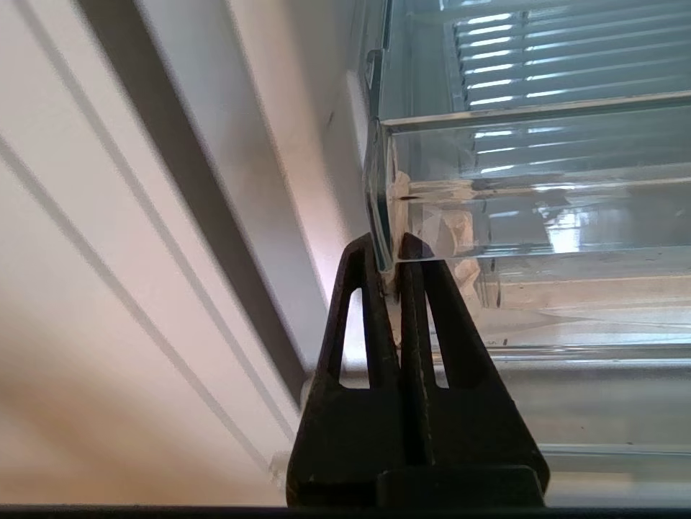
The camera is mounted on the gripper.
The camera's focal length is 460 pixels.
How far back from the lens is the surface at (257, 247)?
About 274 mm
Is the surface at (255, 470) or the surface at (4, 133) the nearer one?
The surface at (4, 133)
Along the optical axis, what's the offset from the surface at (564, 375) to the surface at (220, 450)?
About 259 mm
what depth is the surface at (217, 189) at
About 244 mm
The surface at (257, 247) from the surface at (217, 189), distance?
About 45 mm
